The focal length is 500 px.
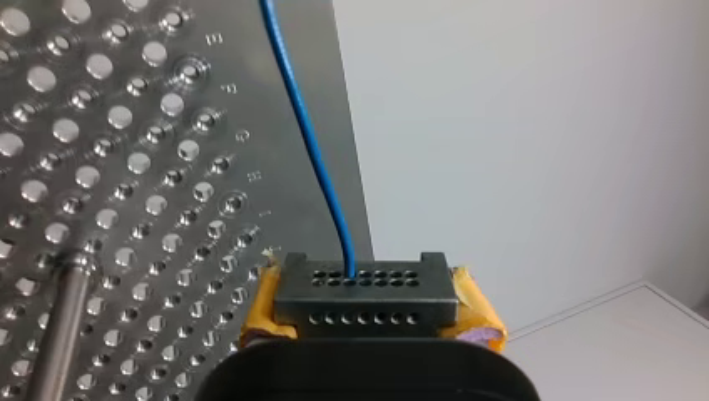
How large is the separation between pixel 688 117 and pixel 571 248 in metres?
0.41

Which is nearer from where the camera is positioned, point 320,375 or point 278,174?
point 320,375

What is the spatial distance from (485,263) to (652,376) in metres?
0.48

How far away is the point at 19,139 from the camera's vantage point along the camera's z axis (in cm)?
18.7

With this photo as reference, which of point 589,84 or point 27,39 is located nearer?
point 27,39

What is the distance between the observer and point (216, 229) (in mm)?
230

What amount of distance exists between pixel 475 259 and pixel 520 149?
27.9 cm

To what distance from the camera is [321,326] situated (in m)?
0.11

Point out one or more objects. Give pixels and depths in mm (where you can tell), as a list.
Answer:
- thin blue cable (313, 151)
- slim upright metal post (64, 318): 182 mm

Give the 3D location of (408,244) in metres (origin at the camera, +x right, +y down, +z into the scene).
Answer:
(0.113, 0.065, 1.087)

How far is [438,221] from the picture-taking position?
1086mm

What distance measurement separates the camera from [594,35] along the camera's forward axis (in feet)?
3.31

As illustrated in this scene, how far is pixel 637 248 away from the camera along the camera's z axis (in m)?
1.38

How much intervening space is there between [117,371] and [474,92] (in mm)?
851

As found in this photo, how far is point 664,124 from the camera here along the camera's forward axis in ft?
3.93

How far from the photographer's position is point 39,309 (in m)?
0.22

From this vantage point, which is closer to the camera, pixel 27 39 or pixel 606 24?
pixel 27 39

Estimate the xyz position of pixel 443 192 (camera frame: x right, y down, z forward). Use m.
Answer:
(0.183, -0.045, 1.052)
